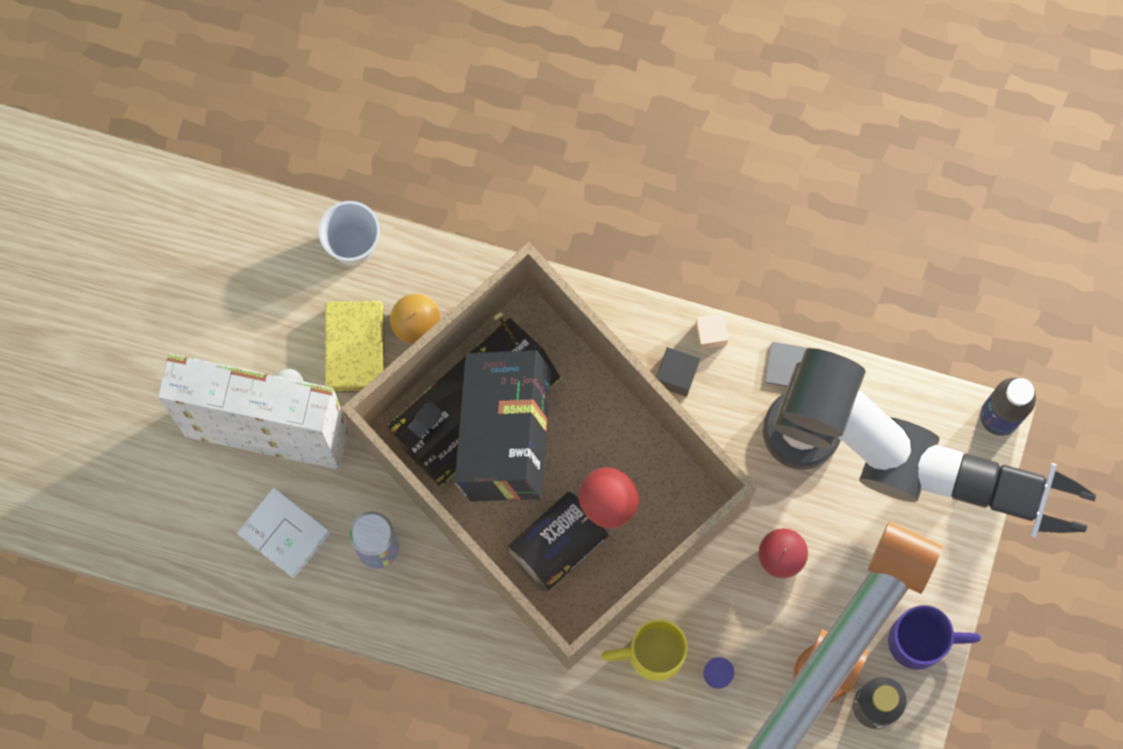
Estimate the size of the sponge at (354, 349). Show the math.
Actual span ≈ 11.2 cm
Endpoints: (354, 302), (354, 391)
Apparent span = 391 - 302 = 89 px
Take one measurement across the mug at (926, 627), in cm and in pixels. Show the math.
Actual span ≈ 7.0 cm
Endpoints: (915, 606), (942, 658)
Apparent span = sqrt((942 - 915)^2 + (658 - 606)^2) = 59 px
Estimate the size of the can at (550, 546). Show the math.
Actual span ≈ 10.3 cm
Endpoints: (522, 572), (586, 515)
Apparent span = sqrt((586 - 522)^2 + (572 - 515)^2) = 86 px
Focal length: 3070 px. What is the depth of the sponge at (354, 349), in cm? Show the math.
Depth = focal length * actual span / apparent span = 3070 * 11.2 / 89 = 386.3 cm
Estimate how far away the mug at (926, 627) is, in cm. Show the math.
Depth = focal length * actual span / apparent span = 3070 * 7.0 / 59 = 364.2 cm
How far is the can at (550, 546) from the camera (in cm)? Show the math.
Depth = focal length * actual span / apparent span = 3070 * 10.3 / 86 = 367.7 cm
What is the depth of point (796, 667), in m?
3.717
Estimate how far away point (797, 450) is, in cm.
376.4
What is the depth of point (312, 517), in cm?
378.1
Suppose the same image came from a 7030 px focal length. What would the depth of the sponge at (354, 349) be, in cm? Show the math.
Depth = focal length * actual span / apparent span = 7030 * 11.2 / 89 = 884.7 cm
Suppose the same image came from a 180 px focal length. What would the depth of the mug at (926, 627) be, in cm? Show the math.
Depth = focal length * actual span / apparent span = 180 * 7.0 / 59 = 21.4 cm
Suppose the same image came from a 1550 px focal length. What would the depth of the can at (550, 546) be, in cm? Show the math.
Depth = focal length * actual span / apparent span = 1550 * 10.3 / 86 = 185.6 cm
